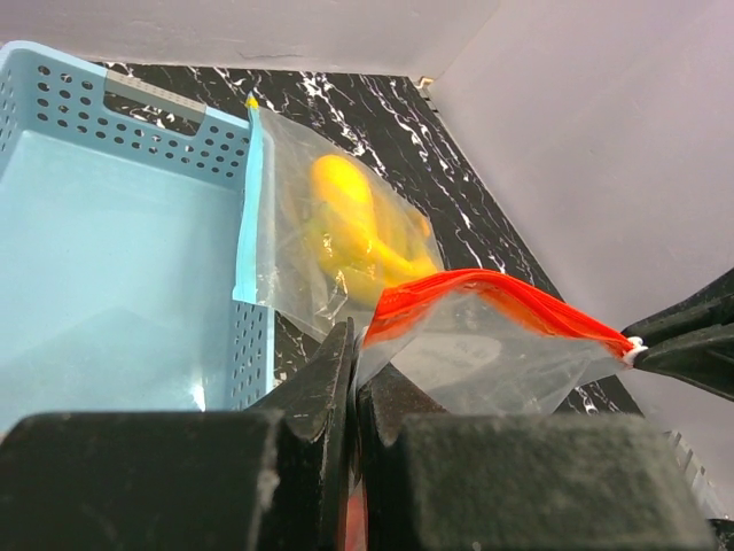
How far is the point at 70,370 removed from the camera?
31.7 centimetres

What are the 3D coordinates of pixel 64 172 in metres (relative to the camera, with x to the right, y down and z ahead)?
(-0.256, -0.092, 0.386)

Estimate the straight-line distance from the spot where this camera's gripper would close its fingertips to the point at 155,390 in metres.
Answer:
0.255

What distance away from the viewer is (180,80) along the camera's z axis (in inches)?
20.25

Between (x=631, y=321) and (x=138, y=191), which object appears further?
(x=631, y=321)

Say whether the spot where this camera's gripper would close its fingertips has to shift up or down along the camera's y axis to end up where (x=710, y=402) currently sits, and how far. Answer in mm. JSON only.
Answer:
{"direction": "down", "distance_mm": 167}

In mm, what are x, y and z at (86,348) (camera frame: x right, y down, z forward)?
(-202, 52, 330)

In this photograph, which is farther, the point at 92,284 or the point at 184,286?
the point at 184,286

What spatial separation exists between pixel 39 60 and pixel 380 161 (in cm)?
41.1

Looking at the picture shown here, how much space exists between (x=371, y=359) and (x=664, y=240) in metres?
0.717

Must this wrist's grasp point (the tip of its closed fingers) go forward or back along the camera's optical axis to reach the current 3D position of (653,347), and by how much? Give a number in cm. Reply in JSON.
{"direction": "forward", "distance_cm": 10.1}

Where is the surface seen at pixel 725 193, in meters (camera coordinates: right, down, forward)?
(0.496, -0.115, 0.600)

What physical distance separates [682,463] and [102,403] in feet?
2.615

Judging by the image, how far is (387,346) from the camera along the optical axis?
0.118 m

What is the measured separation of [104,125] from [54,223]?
0.100 m

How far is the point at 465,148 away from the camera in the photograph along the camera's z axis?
2.837 ft

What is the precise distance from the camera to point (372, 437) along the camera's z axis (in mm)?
40

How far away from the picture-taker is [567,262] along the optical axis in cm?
76.9

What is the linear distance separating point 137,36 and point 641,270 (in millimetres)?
751

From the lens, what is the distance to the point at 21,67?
1.116 feet

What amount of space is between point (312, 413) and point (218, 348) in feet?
1.086

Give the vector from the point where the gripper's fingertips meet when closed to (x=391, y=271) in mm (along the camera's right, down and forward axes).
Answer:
(34, -26, 287)

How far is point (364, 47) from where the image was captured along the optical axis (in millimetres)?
698

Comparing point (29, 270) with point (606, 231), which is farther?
point (606, 231)

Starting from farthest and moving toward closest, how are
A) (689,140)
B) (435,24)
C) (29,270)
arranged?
(435,24)
(689,140)
(29,270)

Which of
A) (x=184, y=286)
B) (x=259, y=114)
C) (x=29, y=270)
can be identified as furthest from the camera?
(x=259, y=114)

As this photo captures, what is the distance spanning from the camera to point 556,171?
2.464 feet
